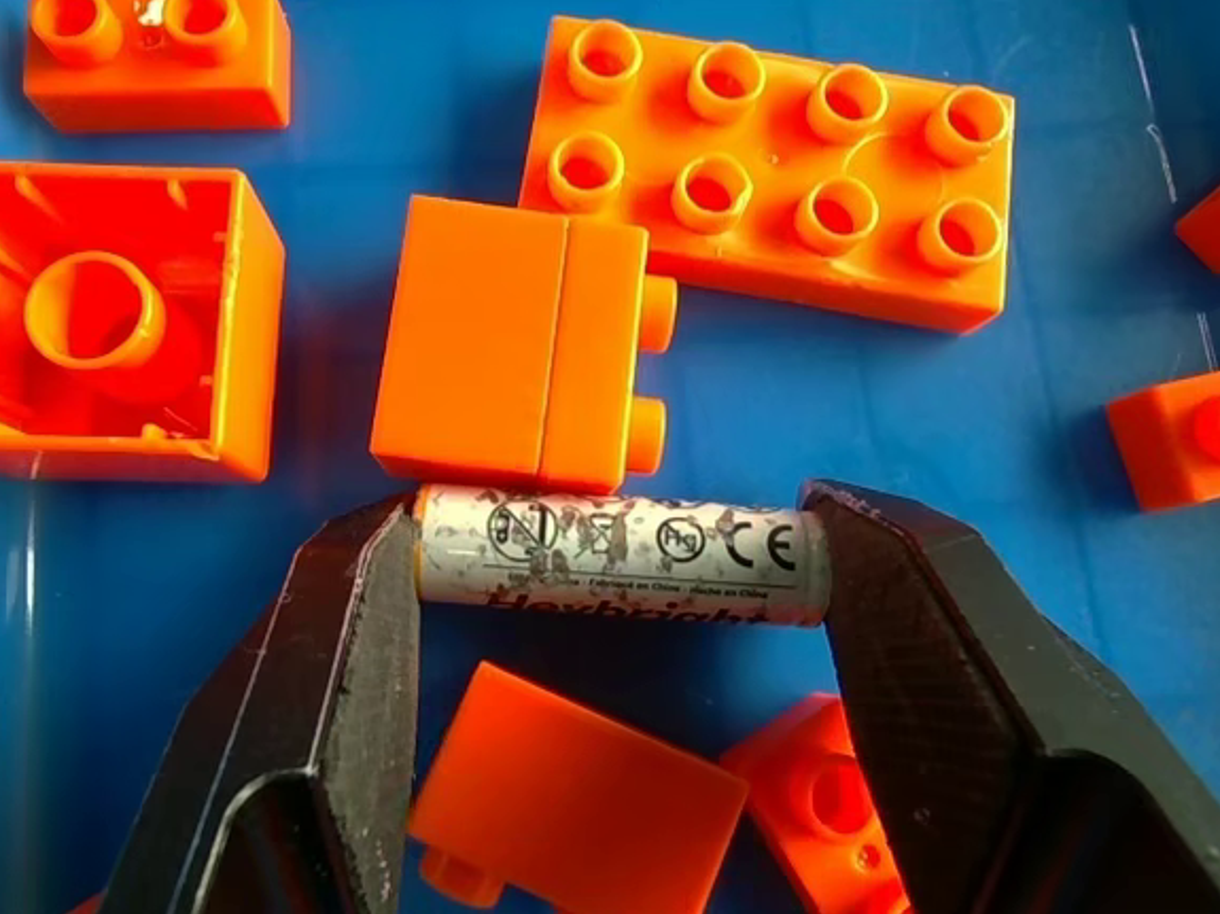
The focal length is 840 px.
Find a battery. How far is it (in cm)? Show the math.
Pixel: (618, 556)
Endpoints: (417, 543), (826, 567)
Size in the image = √((826 - 417)² + (567 - 543)²) = 410 px
Physical size ≈ 4.7 cm
Distance = focal length · physical size / size in the image = 840 · 4.7 / 410 = 9.6 cm
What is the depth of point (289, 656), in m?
0.069
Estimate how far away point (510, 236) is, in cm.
9.6
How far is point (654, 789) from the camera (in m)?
0.090
